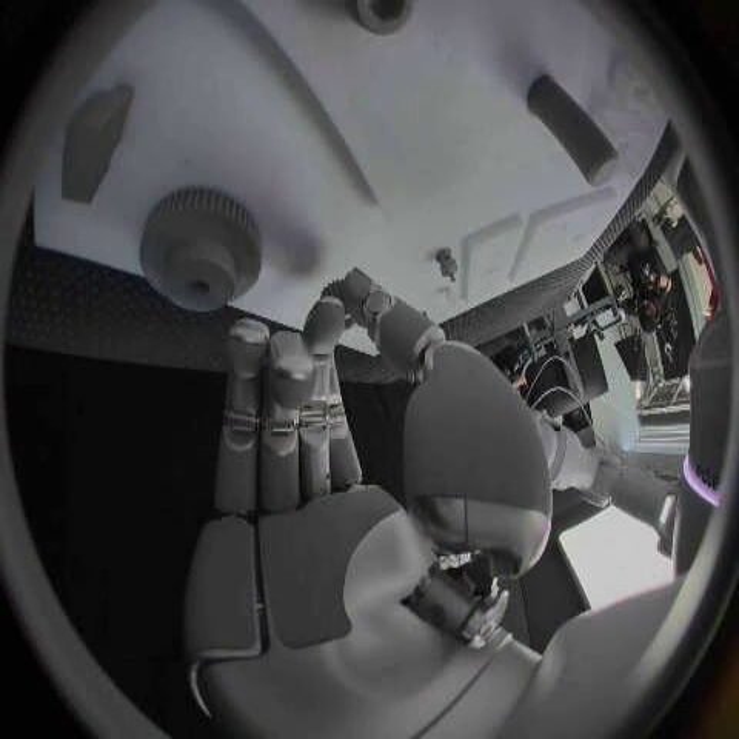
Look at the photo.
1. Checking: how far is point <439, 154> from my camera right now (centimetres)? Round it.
7 cm.
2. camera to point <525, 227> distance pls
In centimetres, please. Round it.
13 cm.
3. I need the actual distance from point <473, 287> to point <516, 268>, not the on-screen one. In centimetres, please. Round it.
6 cm.
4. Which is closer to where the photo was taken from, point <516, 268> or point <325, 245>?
Point <325, 245>.
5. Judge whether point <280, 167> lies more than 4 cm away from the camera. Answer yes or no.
Yes.
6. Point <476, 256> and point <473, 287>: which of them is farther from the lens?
Point <473, 287>.
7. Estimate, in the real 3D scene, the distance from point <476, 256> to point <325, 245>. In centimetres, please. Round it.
12 cm.
